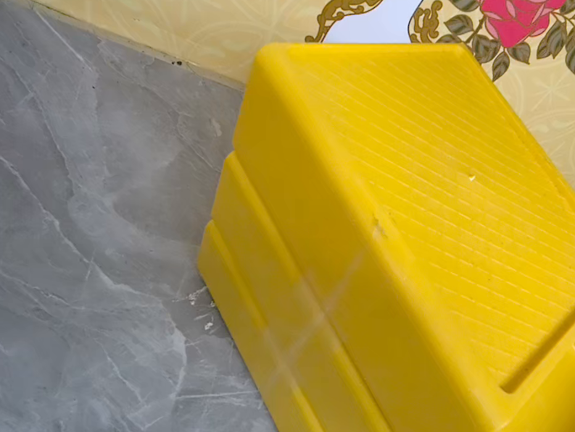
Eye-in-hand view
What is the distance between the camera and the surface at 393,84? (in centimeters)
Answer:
About 25.2 centimeters.
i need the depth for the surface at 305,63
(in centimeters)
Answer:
I'd say 22.8 centimeters.
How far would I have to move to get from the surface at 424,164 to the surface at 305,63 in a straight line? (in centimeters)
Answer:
8.1 centimeters or so.
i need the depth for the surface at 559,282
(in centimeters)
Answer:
The depth is 21.2 centimeters.
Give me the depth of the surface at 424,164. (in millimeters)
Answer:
I'd estimate 224 millimeters.
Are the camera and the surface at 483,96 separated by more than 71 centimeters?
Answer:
no
